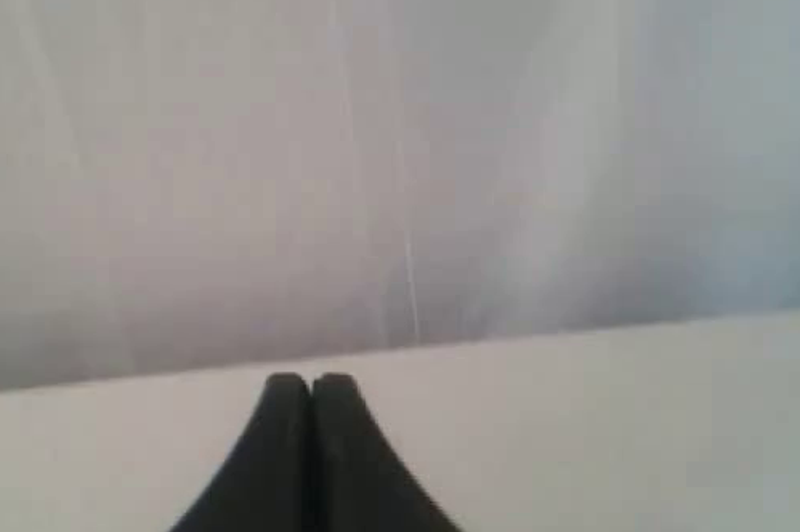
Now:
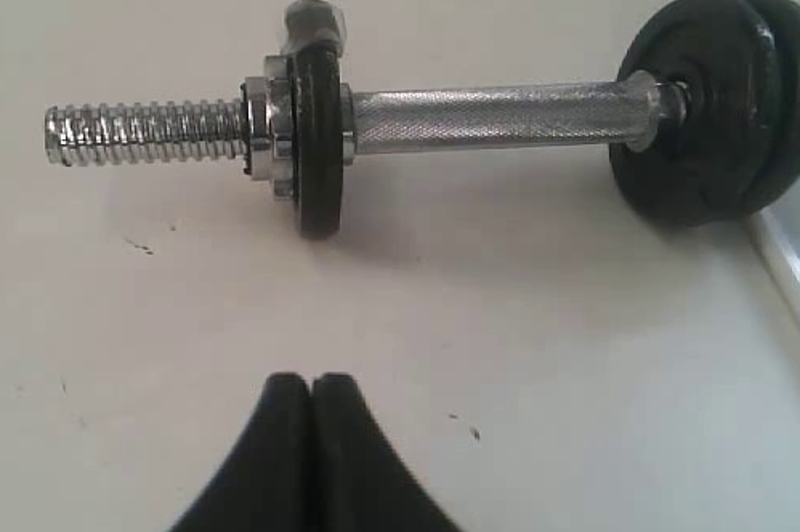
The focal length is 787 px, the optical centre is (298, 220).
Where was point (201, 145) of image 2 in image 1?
out of view
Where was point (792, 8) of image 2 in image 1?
out of view
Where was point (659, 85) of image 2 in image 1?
out of view
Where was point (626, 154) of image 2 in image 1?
out of view
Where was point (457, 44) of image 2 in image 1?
out of view
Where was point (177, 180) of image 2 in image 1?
out of view
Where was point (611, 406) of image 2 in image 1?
out of view
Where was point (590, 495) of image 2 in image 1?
out of view
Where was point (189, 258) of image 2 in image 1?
out of view
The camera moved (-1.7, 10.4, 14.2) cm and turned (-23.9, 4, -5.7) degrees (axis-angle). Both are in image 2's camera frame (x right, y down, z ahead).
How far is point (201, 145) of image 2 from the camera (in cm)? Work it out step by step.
Match in image 1: out of view, so can't triangulate
Depth ≈ 29.5 cm
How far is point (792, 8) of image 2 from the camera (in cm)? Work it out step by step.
Match in image 1: out of view, so can't triangulate
Depth ≈ 28.9 cm
